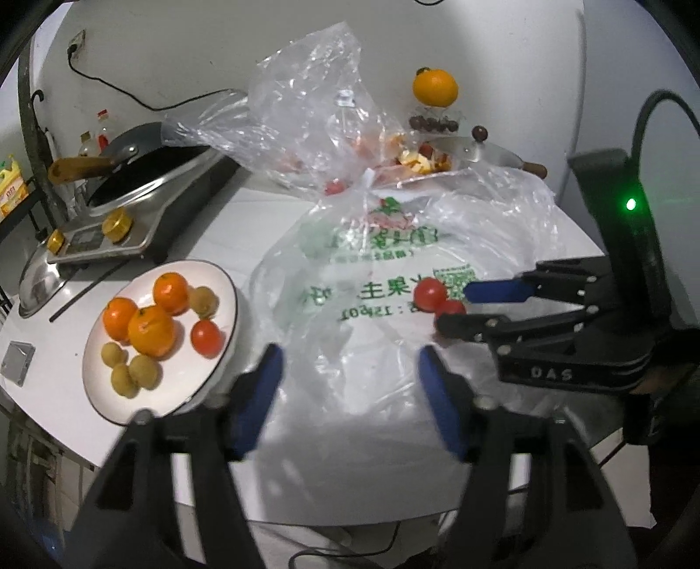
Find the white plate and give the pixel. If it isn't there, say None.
(228, 302)
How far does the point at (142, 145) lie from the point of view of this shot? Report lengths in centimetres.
33.3cm
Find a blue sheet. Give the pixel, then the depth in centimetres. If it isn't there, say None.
None
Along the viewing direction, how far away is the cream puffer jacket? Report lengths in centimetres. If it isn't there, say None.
None
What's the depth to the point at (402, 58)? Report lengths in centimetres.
45.7cm
